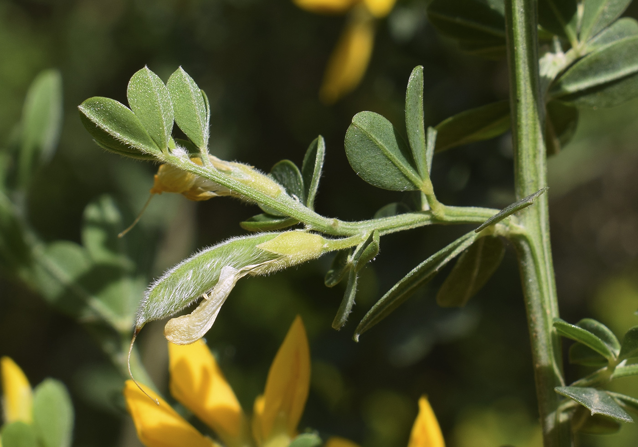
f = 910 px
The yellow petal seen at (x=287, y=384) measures 0.5 cm across.
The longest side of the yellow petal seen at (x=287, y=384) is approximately 1.4 cm.
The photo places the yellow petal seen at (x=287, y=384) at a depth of 10.5 cm.
